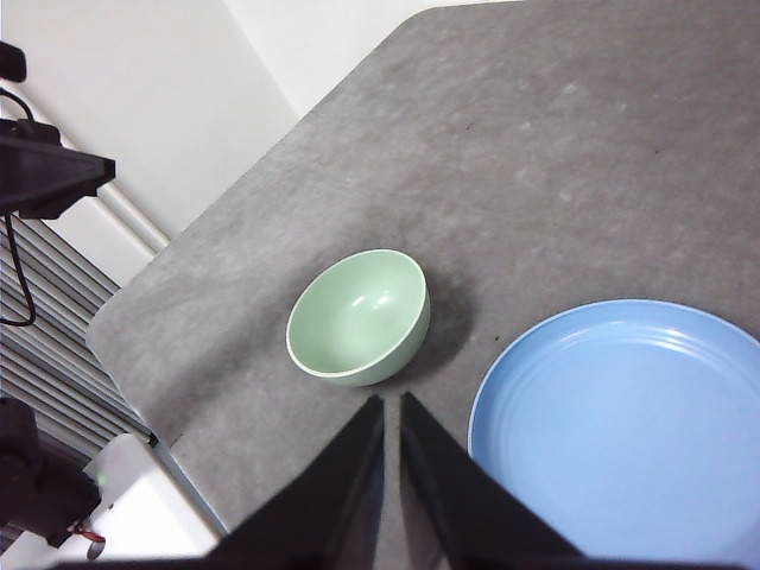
The way the green bowl at (359,315) must go, vertically in the frame, to land at the blue plate at (629,429) is down.
Left/right direction to push the green bowl at (359,315) to the blue plate at (629,429): right.
Pushing the blue plate at (629,429) to the green bowl at (359,315) moves it, in depth from the camera, farther
